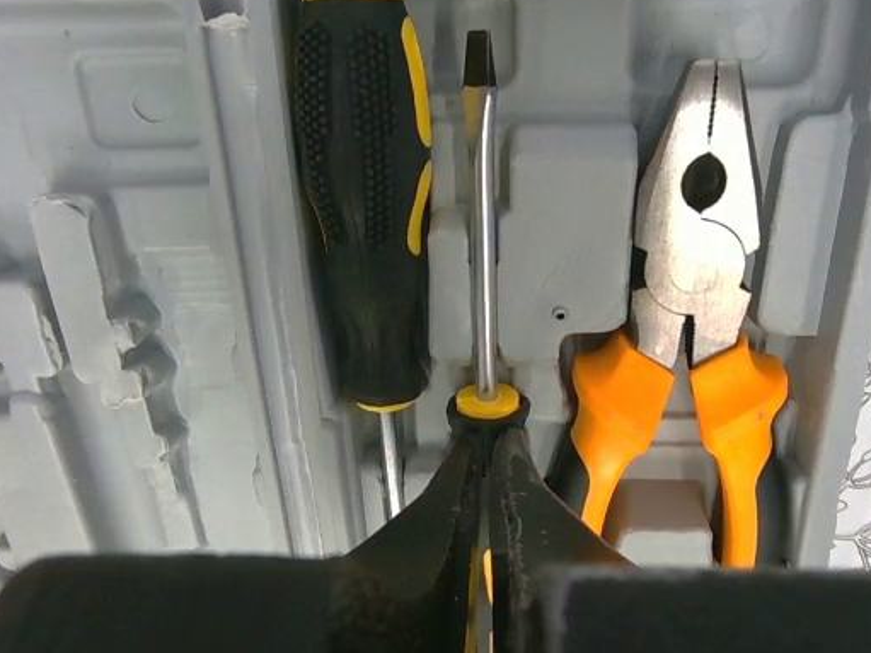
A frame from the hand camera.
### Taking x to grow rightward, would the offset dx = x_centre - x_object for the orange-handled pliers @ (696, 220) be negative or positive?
negative

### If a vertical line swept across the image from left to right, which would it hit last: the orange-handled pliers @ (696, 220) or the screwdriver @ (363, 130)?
the orange-handled pliers

